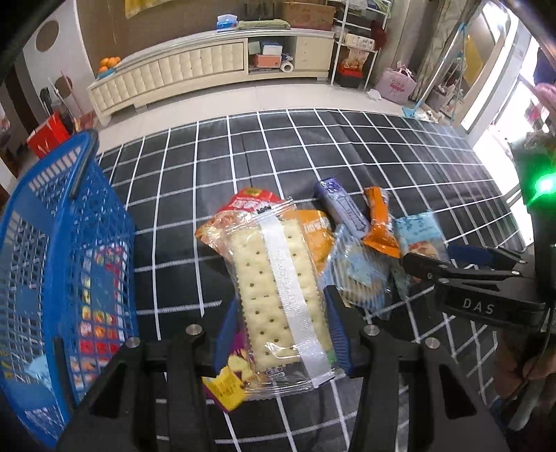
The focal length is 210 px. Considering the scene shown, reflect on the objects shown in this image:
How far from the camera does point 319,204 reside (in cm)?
23.8

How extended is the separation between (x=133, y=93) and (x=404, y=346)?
165.3 centimetres

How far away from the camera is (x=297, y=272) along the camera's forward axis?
0.367 feet

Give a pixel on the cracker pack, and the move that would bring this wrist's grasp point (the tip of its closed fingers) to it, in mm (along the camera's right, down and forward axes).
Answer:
(278, 289), offset (-1, -6, -24)

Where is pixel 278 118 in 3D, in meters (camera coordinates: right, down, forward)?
(-0.005, -0.188, 0.315)

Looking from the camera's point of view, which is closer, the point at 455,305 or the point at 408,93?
the point at 455,305

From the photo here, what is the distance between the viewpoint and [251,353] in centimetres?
9.4

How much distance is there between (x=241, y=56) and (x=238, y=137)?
1.203 m

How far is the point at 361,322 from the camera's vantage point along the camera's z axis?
0.267 feet

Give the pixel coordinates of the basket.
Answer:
(52,243)

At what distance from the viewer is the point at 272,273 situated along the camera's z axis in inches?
4.35

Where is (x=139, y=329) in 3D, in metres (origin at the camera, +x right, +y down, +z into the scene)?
(-0.142, 0.097, 0.162)

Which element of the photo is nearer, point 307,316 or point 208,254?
point 307,316

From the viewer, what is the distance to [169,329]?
16.7 cm

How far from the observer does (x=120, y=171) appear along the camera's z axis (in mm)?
254

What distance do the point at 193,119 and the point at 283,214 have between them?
3.817 feet

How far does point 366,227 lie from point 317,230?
0.051 meters

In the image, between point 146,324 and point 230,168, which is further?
point 230,168

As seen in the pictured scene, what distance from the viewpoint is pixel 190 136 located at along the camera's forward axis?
28.9cm
